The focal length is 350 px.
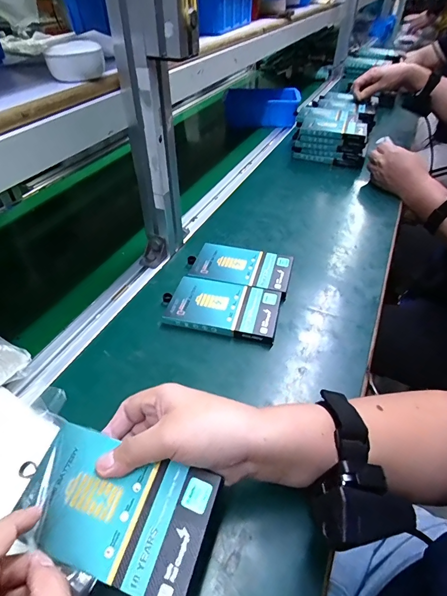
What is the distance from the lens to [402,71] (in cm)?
76.3

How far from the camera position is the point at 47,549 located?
0.23 m

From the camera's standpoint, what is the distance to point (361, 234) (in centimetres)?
57.3

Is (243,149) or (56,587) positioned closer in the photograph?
(56,587)

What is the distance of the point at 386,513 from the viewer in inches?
8.91

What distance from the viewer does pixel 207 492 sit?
238 mm

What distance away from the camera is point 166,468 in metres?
0.25

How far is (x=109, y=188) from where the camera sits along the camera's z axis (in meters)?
0.90

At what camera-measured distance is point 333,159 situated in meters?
0.75

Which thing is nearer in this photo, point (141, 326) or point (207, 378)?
point (207, 378)

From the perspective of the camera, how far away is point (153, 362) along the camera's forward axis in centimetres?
39.0

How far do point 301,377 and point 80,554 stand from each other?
0.24m

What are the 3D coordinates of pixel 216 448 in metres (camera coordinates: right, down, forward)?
(-0.005, 0.100, 0.233)

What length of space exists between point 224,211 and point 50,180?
0.40 m

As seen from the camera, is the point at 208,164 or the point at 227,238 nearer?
the point at 227,238

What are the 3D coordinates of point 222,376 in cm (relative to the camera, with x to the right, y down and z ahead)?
(-0.1, 8.5, 37.7)

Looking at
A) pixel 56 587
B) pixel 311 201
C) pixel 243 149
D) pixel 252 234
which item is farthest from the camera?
pixel 243 149

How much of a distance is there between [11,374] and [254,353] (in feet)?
0.83

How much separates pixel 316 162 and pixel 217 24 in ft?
1.09

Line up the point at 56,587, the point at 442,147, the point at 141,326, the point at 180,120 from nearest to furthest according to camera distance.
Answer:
1. the point at 56,587
2. the point at 141,326
3. the point at 180,120
4. the point at 442,147

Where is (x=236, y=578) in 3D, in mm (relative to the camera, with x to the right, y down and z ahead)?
(9, 201, 252)

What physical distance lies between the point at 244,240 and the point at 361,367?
0.901ft

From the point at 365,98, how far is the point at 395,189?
1.059 feet
